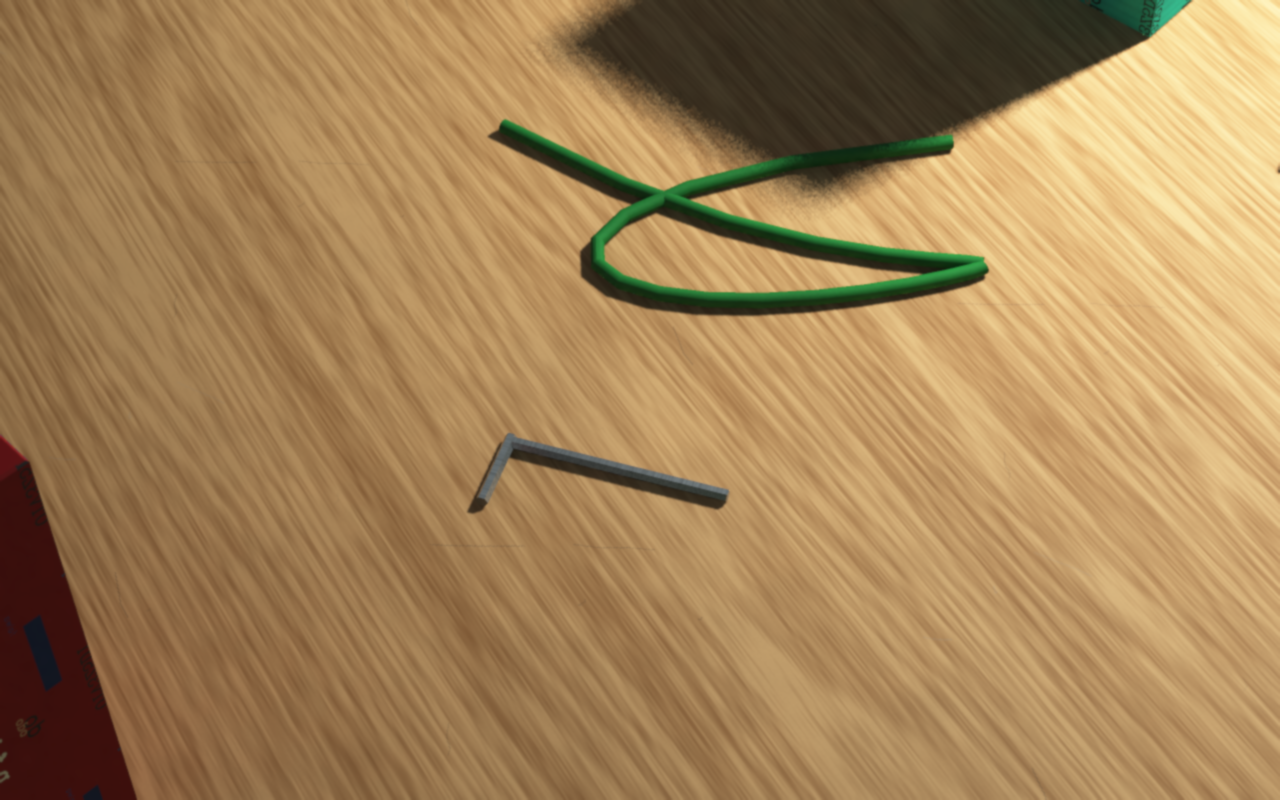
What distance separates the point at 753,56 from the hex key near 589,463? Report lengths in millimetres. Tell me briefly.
Just about 217mm.
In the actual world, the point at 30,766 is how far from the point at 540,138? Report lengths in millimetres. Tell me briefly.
Close to 346mm.
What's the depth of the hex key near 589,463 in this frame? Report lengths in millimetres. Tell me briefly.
Maybe 784mm.
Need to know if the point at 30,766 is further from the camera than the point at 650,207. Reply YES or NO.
NO
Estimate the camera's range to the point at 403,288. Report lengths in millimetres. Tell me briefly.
841mm.
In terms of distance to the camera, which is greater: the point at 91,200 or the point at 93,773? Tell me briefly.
The point at 91,200 is further away.
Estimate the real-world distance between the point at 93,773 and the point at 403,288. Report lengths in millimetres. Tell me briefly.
About 247mm apart.
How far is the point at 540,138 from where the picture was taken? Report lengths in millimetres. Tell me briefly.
I'd estimate 884mm.
